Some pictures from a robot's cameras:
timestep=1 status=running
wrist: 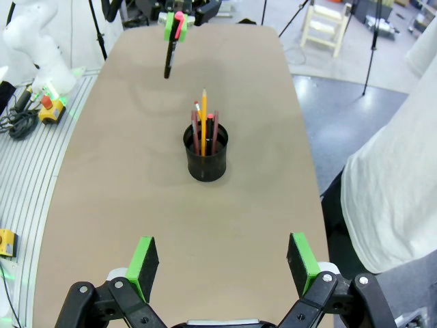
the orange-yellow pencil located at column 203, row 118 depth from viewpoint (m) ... 0.451
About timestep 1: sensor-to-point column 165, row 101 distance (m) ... 0.625
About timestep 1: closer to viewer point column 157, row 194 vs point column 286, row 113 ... point column 157, row 194
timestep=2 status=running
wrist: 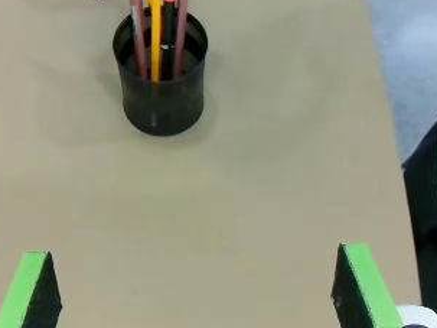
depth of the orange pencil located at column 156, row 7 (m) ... 0.439
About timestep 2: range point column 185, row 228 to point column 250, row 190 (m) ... 0.072
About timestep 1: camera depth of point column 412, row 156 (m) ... 0.363
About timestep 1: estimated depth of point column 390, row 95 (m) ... 2.121
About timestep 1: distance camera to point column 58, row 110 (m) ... 0.743
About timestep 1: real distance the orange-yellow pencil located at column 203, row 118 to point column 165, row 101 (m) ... 0.226
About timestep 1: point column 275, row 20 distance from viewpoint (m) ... 2.641
